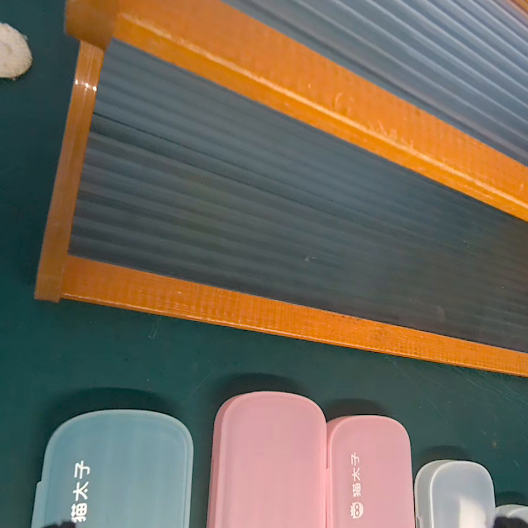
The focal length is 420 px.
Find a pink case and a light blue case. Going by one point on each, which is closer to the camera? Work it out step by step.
Pink case: at (371, 504), depth ≈ 28.7 cm
Light blue case: at (118, 456), depth ≈ 21.4 cm
Depths: 21.4 < 28.7
Answer: light blue case
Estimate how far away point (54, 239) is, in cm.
20.0
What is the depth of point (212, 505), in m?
0.24
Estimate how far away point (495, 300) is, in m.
0.40
